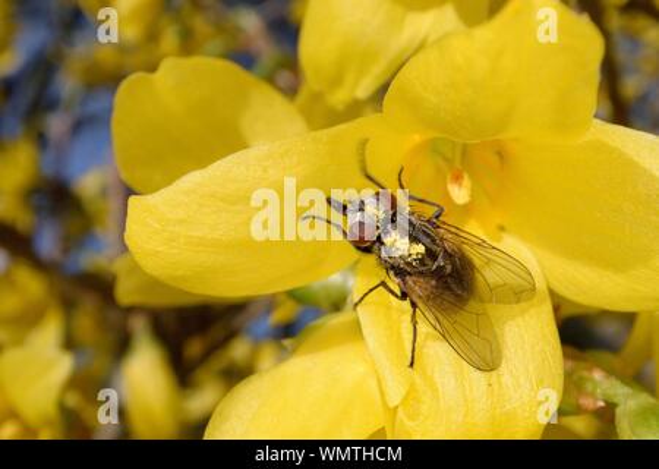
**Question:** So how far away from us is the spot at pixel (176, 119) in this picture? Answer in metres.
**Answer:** 0.058 metres

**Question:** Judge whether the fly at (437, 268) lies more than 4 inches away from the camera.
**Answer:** nope

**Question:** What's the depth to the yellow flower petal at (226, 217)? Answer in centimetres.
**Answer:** 5.1 centimetres

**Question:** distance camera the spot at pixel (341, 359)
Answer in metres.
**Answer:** 0.054 metres

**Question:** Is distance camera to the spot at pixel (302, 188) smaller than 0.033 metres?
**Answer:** nope

